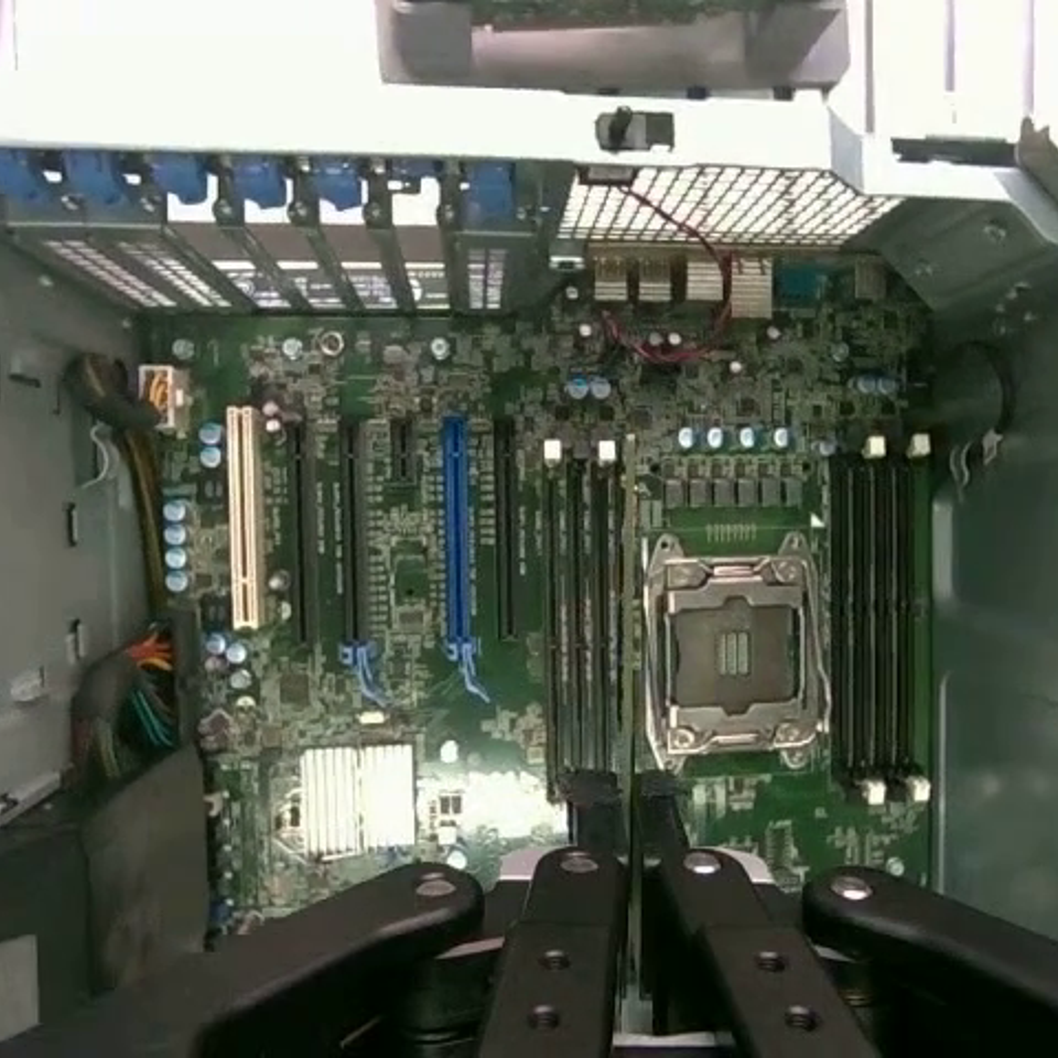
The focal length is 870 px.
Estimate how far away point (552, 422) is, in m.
0.361
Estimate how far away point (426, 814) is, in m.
0.359
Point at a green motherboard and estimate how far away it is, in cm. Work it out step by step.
Position in the image: (486, 560)
Opposite edges: (201, 624), (924, 567)
Apparent size = √((924 − 201)² + (624 − 567)²) = 725 px
Actual size ≈ 30.5 cm
Distance = focal length × actual size ÷ apparent size = 870 × 30.5 ÷ 725 = 36.6 cm
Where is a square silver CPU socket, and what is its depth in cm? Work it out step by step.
Position in the image: (735, 673)
Opposite edges: (733, 557), (737, 751)
Apparent size = √((737 − 733)² + (751 − 557)²) = 194 px
Actual size ≈ 8.3 cm
Distance = focal length × actual size ÷ apparent size = 870 × 8.3 ÷ 194 = 37.2 cm
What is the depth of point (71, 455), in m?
0.285
